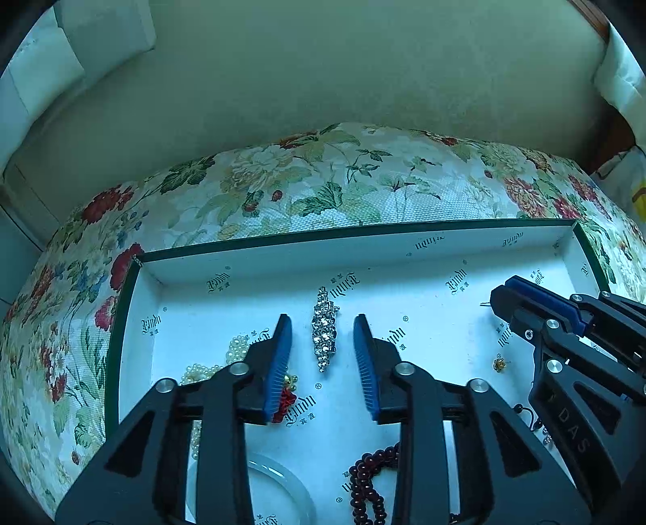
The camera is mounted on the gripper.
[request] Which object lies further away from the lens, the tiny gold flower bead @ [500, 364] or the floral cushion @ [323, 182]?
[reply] The floral cushion.
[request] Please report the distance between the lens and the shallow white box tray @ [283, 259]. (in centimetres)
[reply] 13.2 cm.
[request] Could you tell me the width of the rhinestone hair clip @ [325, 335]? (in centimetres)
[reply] 1.3 cm.
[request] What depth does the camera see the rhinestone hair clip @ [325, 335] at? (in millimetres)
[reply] 121 mm.
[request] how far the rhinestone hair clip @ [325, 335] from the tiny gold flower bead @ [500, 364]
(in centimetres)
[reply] 10.5 cm.
